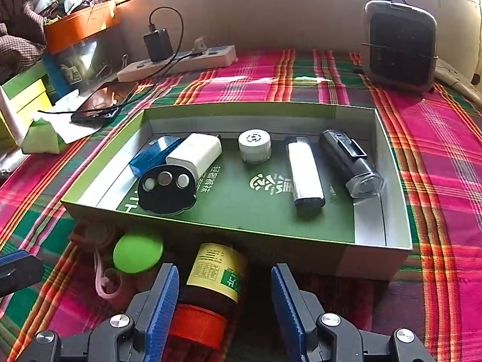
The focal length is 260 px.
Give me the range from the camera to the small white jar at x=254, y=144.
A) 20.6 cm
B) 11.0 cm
A) 20.6 cm
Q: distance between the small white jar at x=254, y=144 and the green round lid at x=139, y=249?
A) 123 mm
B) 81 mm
A) 123 mm
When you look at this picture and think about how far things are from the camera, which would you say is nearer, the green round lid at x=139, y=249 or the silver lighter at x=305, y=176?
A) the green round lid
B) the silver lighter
A) the green round lid
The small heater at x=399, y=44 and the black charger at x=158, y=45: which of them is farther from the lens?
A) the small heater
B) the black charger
B) the black charger
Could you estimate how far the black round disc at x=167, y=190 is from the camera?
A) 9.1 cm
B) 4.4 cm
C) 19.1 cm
C) 19.1 cm
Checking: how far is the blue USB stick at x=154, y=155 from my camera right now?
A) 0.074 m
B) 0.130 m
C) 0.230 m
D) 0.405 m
C) 0.230 m
